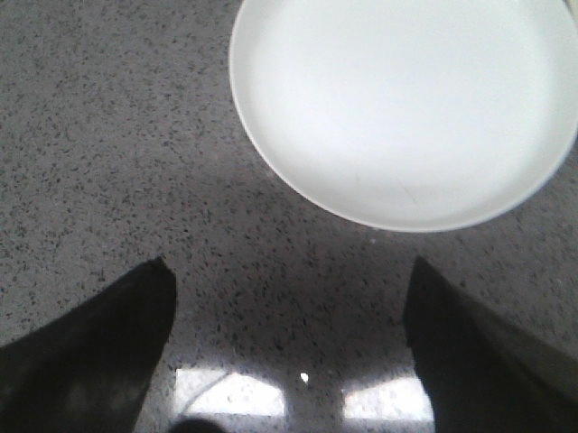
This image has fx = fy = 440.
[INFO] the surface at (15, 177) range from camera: 25.6 cm
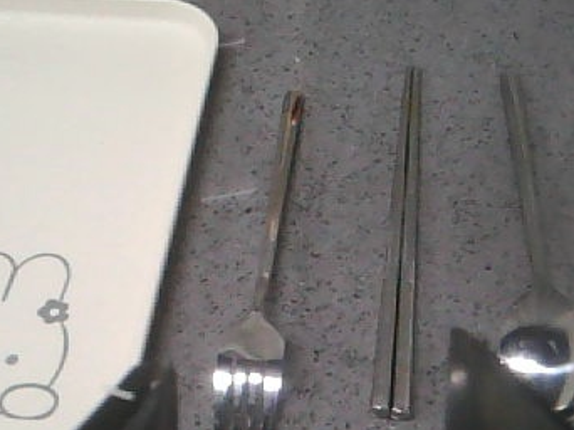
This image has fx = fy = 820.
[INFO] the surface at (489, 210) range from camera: 35.1 cm
